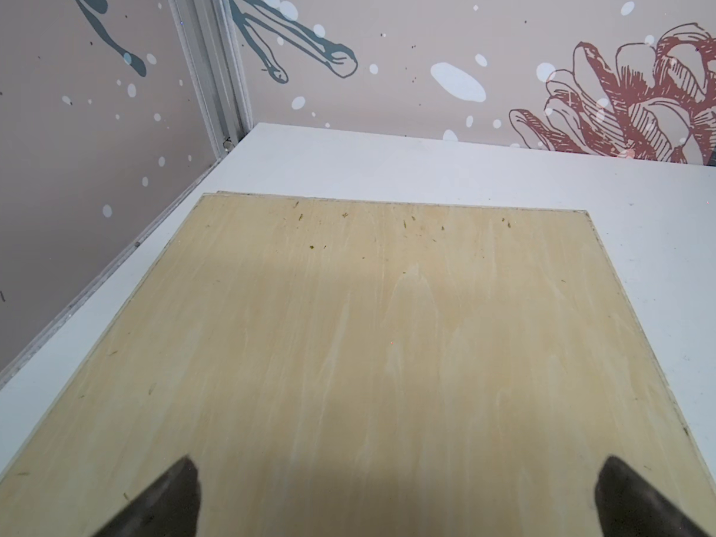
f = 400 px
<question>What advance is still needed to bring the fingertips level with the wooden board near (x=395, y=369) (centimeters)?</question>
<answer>approximately 9.7 centimeters</answer>
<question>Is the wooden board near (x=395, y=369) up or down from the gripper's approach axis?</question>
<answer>down</answer>
